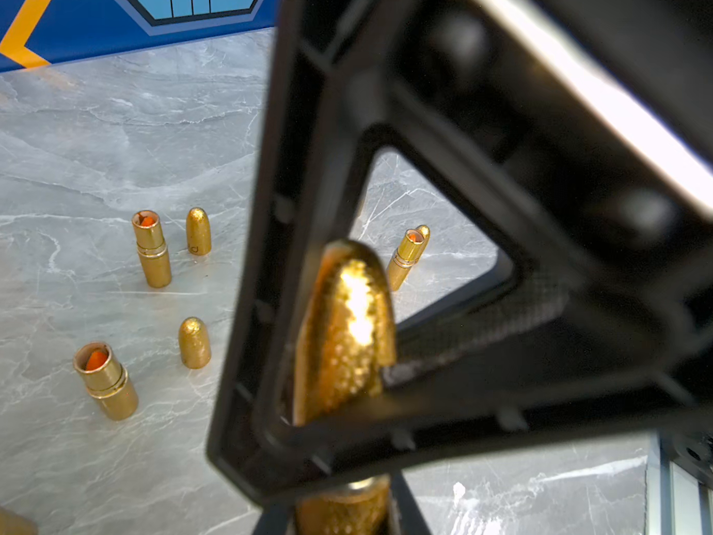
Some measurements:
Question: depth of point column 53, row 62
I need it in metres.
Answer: 0.43 m

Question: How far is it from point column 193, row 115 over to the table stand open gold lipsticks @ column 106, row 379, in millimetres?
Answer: 338 mm

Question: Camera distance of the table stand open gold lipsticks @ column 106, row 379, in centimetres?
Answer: 17 cm

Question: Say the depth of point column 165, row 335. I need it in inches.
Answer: 9 in

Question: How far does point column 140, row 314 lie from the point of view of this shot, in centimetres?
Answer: 24 cm

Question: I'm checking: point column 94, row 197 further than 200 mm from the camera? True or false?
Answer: True

